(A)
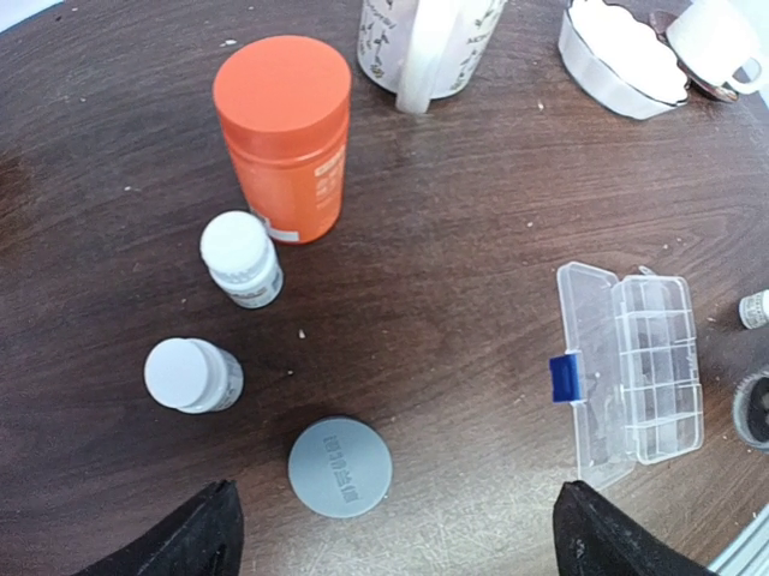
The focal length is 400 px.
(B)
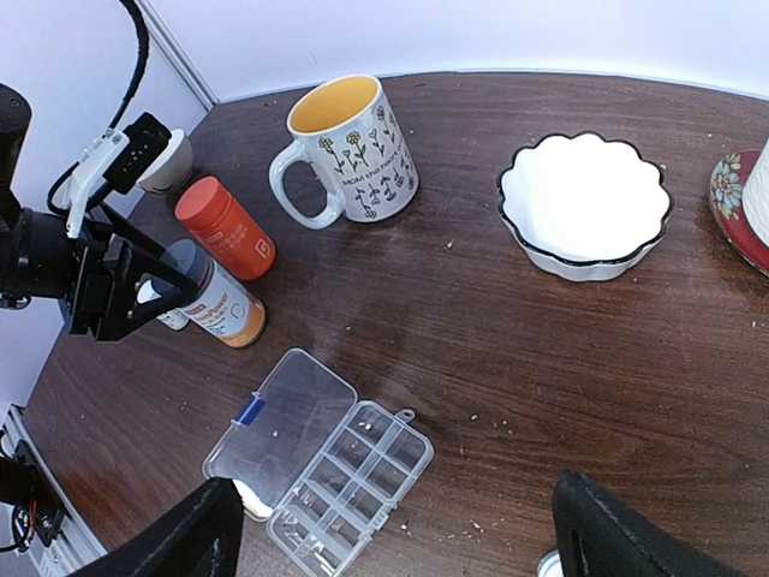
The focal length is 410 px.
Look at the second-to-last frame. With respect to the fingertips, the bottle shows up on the left side of the frame.
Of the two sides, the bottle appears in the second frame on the left.
